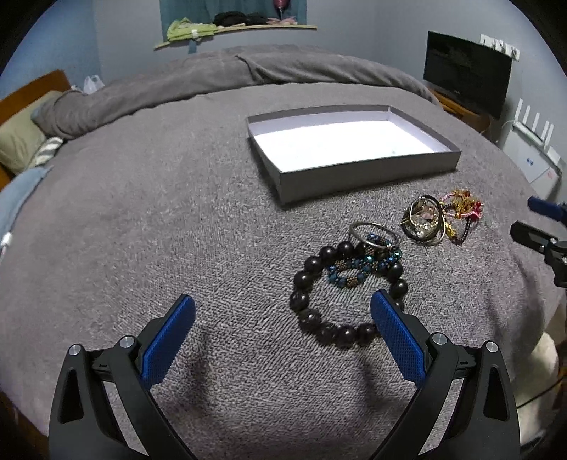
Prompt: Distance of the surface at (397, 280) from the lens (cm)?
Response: Approximately 14.7 cm.

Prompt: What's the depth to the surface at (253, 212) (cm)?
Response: About 21.3 cm.

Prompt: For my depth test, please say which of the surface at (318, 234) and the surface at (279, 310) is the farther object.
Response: The surface at (318, 234), by depth.

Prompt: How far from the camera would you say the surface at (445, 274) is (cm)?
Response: Maybe 15.8 cm.

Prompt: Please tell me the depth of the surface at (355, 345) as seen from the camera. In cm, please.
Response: I'd say 13.1 cm.

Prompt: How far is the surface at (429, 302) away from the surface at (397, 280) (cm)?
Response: 3.9 cm or so.

